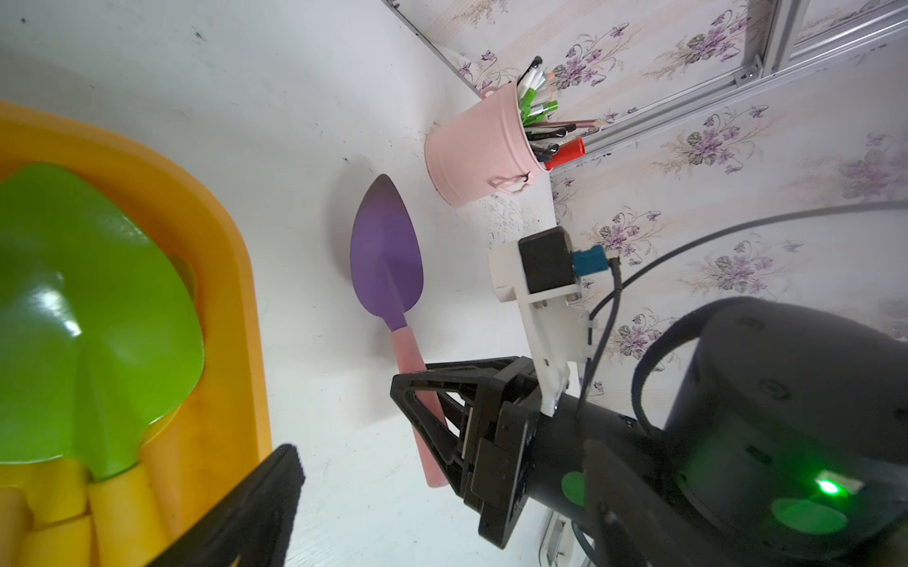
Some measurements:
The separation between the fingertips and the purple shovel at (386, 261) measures 17.3 cm.
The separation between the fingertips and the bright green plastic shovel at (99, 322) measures 14.5 cm.
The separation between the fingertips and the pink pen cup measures 28.9 cm.
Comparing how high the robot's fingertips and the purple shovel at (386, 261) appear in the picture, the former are lower.
